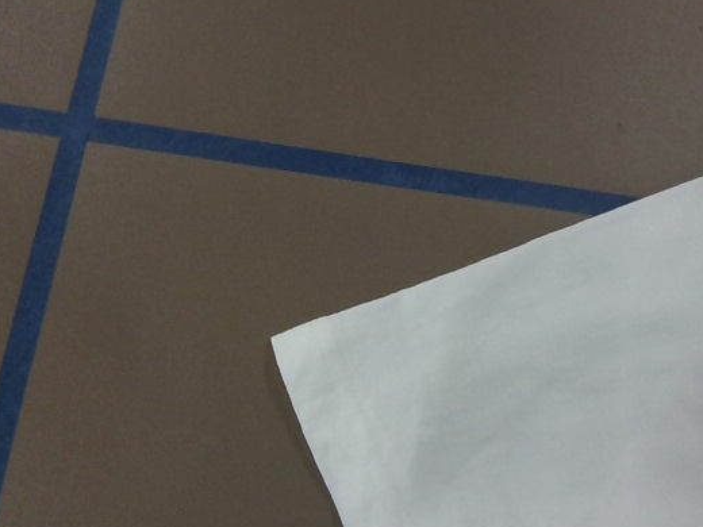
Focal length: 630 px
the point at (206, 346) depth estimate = 22.3 centimeters
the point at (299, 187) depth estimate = 23.6 centimeters
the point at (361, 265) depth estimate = 23.0 centimeters
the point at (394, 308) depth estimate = 22.6 centimeters
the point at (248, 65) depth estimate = 24.7 centimeters
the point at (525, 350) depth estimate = 22.3 centimeters
